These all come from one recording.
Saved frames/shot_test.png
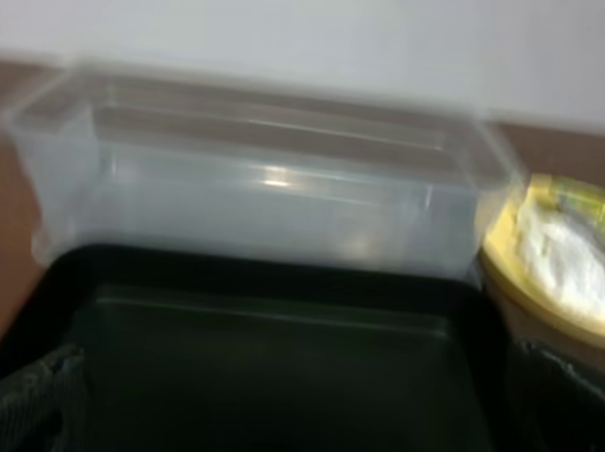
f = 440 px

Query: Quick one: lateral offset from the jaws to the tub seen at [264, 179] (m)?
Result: left: 0.018 m
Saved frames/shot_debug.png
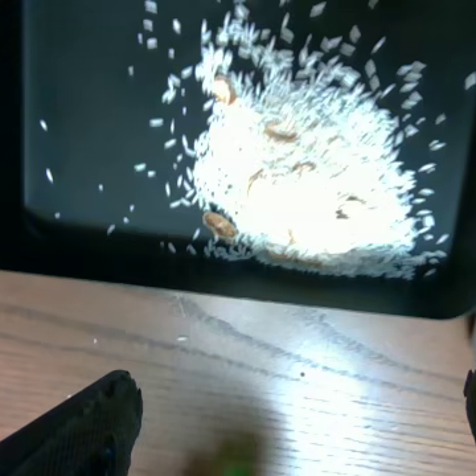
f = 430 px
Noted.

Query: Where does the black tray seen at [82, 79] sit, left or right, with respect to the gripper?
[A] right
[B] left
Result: [B]
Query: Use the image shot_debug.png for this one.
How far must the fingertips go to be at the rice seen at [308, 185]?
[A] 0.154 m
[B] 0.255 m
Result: [A]
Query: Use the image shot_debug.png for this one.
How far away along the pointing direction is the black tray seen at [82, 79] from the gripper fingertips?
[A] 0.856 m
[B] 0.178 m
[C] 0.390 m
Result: [B]
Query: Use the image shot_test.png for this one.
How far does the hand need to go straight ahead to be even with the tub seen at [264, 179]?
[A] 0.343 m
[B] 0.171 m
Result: [B]
